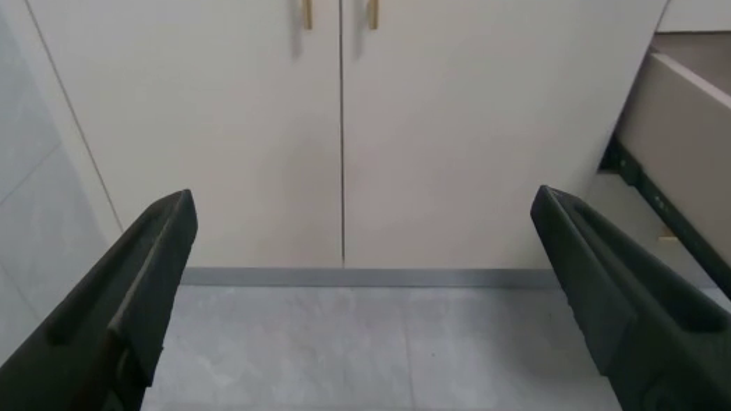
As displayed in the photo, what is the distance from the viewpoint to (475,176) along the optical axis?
25.82 inches

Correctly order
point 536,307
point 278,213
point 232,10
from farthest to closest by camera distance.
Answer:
point 536,307 > point 278,213 > point 232,10

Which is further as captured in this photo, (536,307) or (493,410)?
(536,307)

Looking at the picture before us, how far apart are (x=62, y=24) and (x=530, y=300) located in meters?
0.828

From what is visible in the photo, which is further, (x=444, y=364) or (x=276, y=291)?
(x=276, y=291)

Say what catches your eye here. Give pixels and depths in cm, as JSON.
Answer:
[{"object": "cabinet doors", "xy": [342, 107], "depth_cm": 58.3}]

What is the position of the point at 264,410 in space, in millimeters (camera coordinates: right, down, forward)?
(-158, 319, 682)

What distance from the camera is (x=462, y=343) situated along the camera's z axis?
2.549 feet

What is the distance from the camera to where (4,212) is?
1.623ft

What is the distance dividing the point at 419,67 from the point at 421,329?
0.455m

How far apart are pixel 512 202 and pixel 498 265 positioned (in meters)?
0.132

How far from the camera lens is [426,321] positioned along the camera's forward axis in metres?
0.811

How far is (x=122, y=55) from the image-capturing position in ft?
1.728

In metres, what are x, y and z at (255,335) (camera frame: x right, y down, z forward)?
(-0.194, 0.230, 0.783)

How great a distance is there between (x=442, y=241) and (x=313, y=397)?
32.1 centimetres

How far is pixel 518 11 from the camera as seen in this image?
0.516 meters

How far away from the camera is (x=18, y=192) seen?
516 millimetres

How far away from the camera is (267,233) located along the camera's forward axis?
2.336ft
